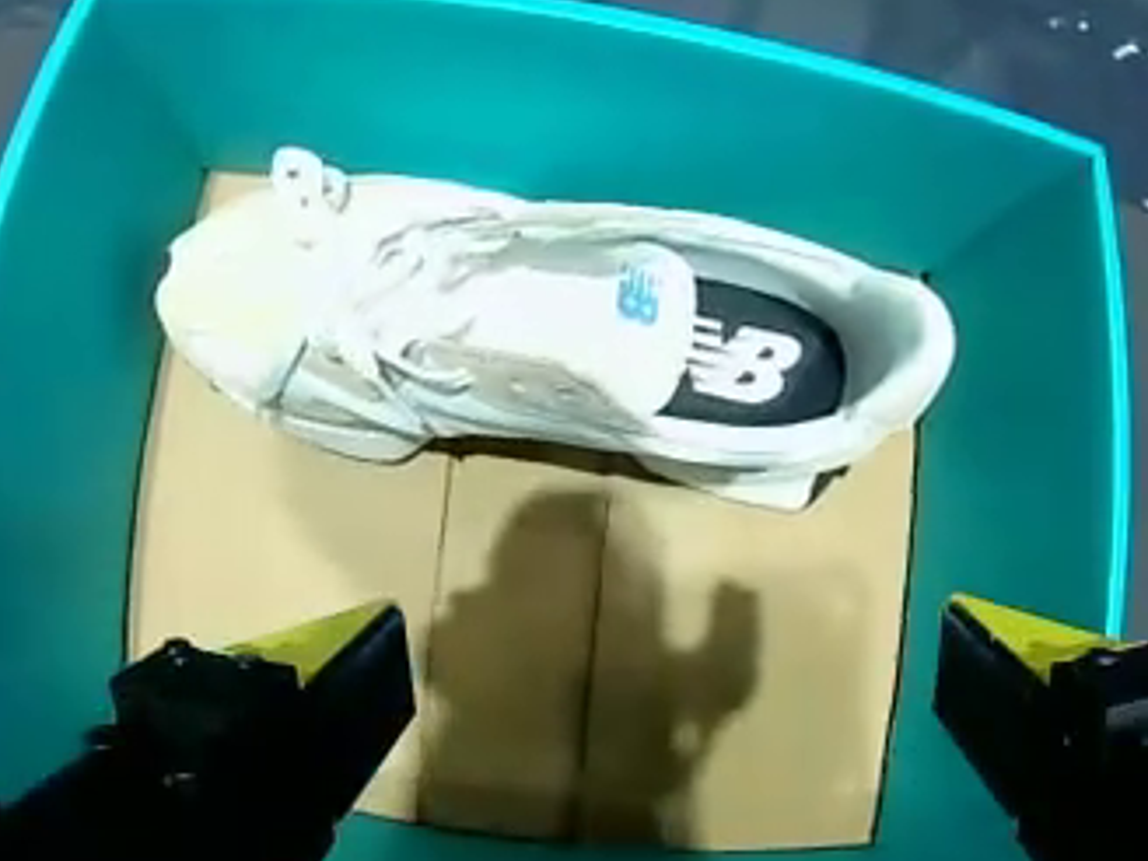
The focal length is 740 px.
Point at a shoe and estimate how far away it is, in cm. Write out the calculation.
Pixel: (383, 313)
Opposite edges: (536, 437), (573, 206)
Size in the image = sqrt((573 - 536)^2 + (437 - 206)^2) = 234 px
True size: about 7.3 cm
Distance from the camera = focal length * true size / size in the image = 740 * 7.3 / 234 = 23.1 cm
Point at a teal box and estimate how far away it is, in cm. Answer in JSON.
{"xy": [180, 75], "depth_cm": 22.3}
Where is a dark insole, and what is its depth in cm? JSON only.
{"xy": [764, 362], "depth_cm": 28.3}
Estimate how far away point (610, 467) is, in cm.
30.8
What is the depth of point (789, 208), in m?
0.302
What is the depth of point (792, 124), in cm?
24.4
